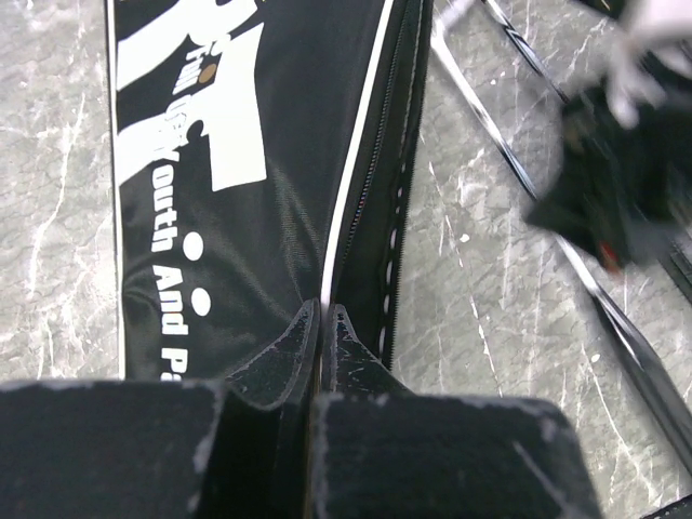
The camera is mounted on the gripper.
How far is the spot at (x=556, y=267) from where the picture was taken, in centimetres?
32.3
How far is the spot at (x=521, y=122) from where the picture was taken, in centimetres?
32.2
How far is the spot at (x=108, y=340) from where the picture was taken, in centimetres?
26.9
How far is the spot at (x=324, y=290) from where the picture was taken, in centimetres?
14.1
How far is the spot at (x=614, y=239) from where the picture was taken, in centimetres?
21.1
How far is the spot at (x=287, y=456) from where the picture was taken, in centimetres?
5.3
